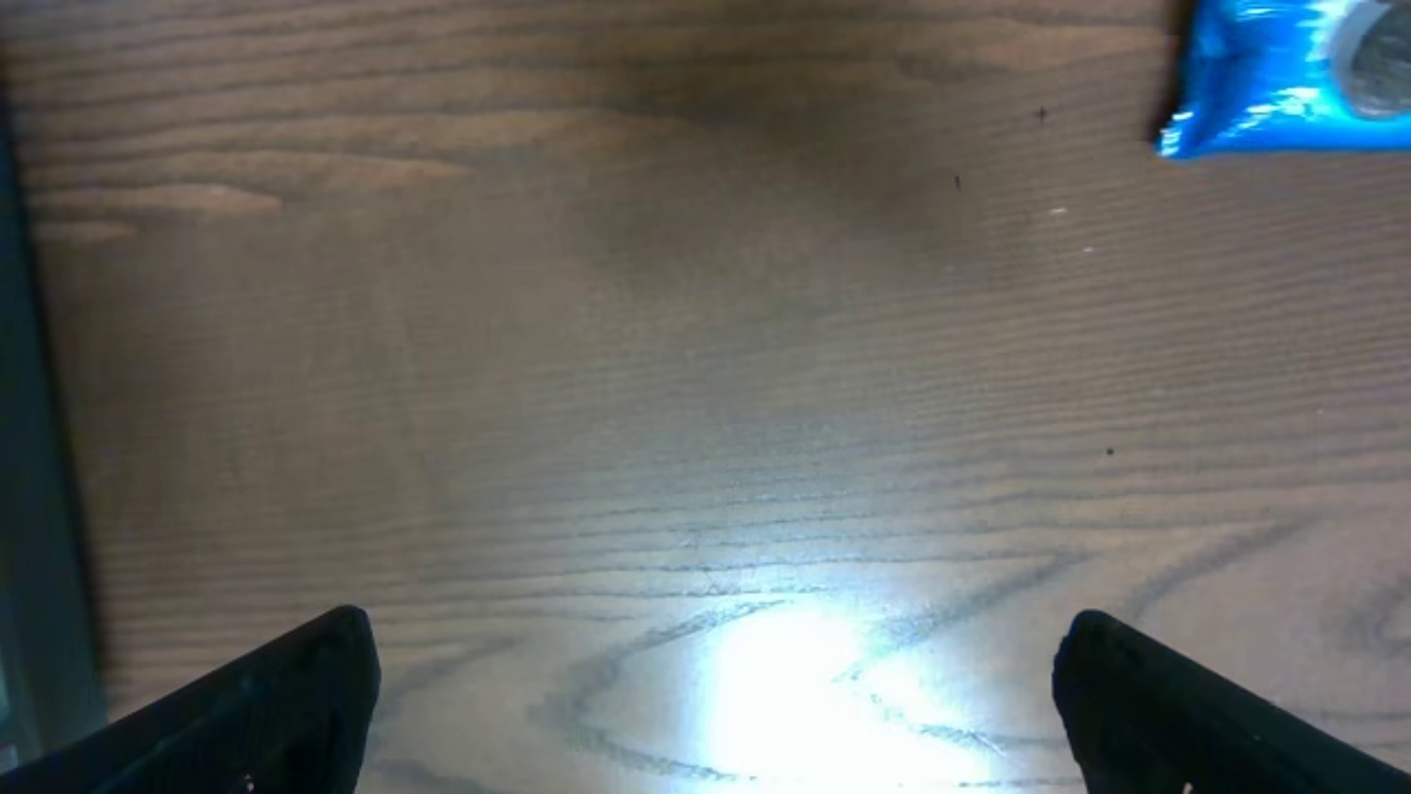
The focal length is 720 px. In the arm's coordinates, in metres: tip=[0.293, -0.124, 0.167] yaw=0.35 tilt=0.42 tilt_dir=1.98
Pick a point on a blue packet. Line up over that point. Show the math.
Blue packet: pixel (1295, 73)
Where the gripper would land: (722, 471)
Gap right in the picture ~ 0.191 m
Gap up in the picture ~ 0.138 m
Picture right, in the arm's axes = (cos(yaw), sin(yaw)) = (cos(0.35), sin(0.35)) = (0.939, 0.343)
Picture up, in the arm's axes = (-sin(yaw), cos(yaw)) = (-0.343, 0.939)
Move = gap right * picture right + gap up * picture up = 0.191 * (0.939, 0.343) + 0.138 * (-0.343, 0.939) = (0.132, 0.195) m
New position = tip + move = (0.293, -0.124) + (0.132, 0.195) = (0.425, 0.071) m
Length of the move = sqrt(0.132**2 + 0.195**2) = 0.235 m
Lined up to begin with (within 0.02 m)? 0.235 >= 0.02, so no
